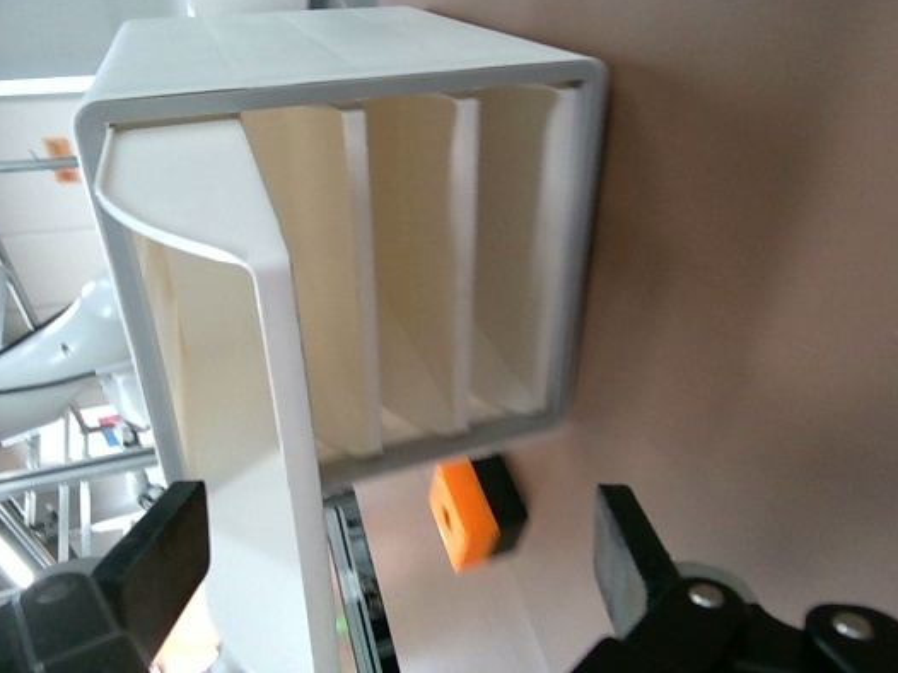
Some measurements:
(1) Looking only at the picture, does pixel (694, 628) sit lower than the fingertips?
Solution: Yes.
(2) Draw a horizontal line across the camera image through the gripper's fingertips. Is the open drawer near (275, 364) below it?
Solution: No.
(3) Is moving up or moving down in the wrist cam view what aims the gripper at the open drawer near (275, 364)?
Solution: In the camera picture, the vertical way to aim at the open drawer near (275, 364) is up.
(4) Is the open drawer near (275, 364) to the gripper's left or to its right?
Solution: In this image, the open drawer near (275, 364) sits on the gripper's left.
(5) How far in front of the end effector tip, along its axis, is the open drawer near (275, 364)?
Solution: The forward distance from the fingertips along the approach axis to the open drawer near (275, 364) is 0.066 m.
